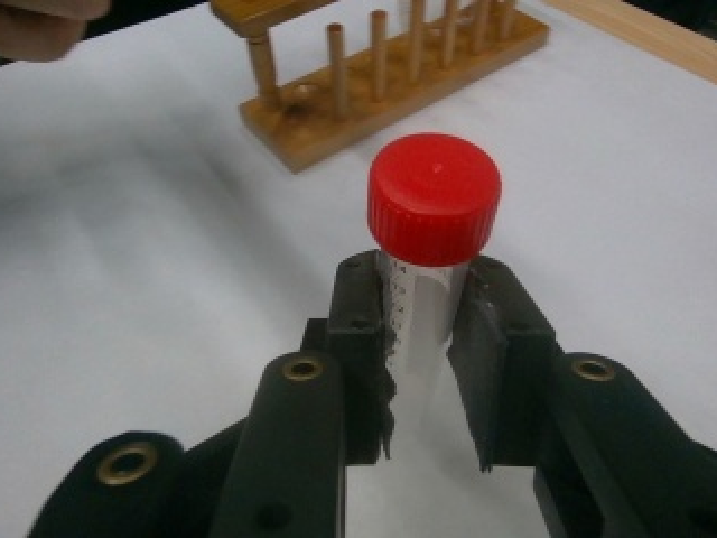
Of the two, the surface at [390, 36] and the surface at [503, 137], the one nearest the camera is the surface at [503, 137].
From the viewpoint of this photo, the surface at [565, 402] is sixty-five millimetres away.
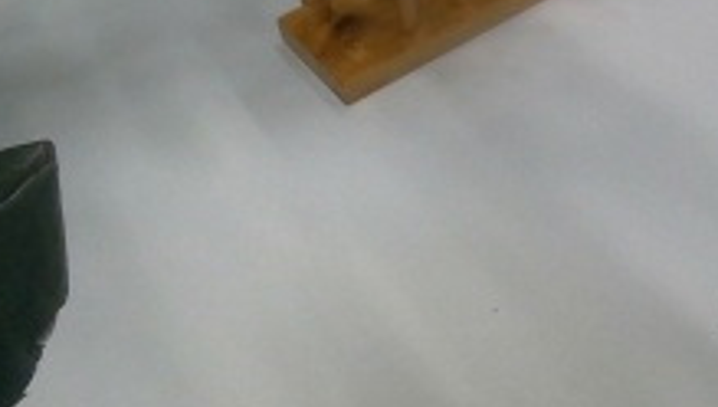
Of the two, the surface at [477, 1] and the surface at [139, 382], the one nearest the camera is the surface at [139, 382].
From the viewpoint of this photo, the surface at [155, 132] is three hundred forty millimetres away.
